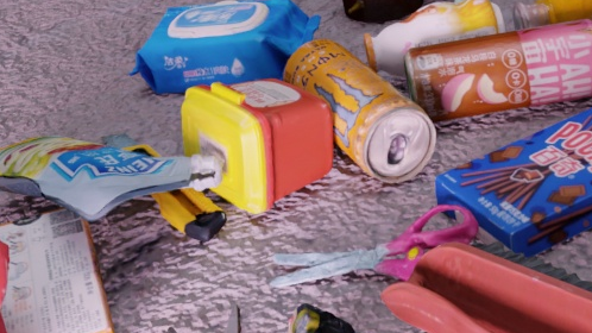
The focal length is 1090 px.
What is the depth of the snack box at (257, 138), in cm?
75.4
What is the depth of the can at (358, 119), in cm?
78.8
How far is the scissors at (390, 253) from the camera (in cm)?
66.3
